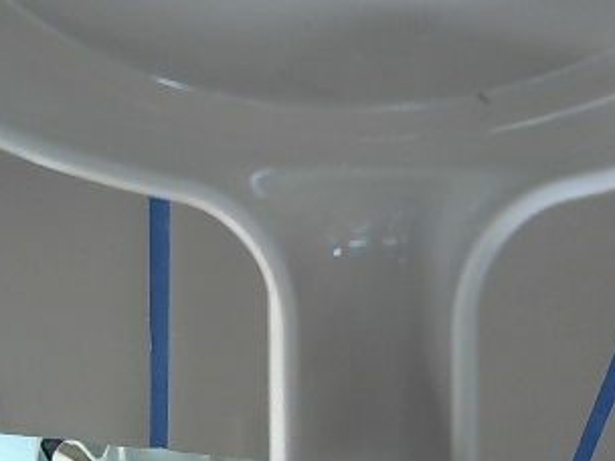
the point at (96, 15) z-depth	7 inches
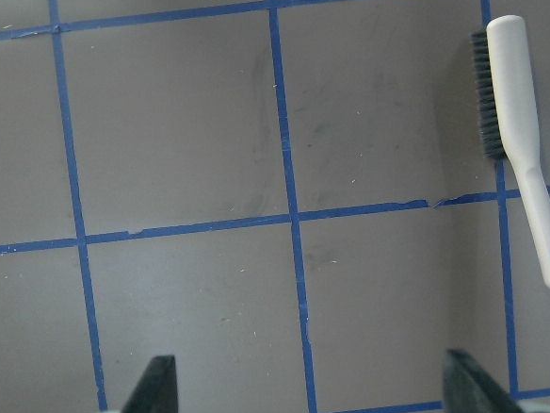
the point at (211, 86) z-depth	19 inches
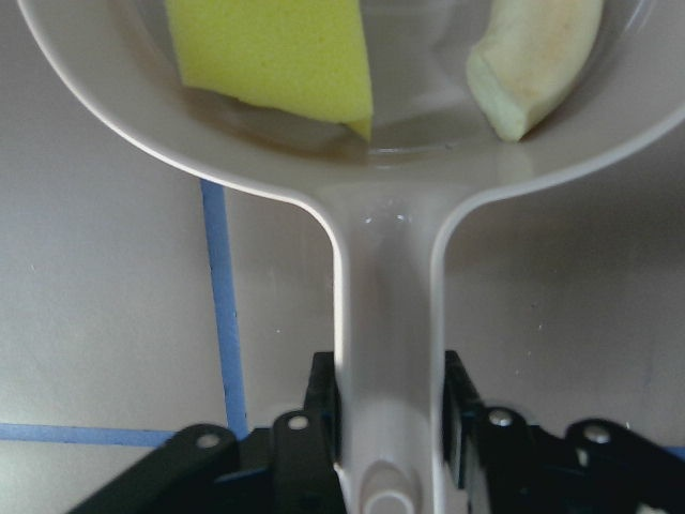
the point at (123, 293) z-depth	9 inches
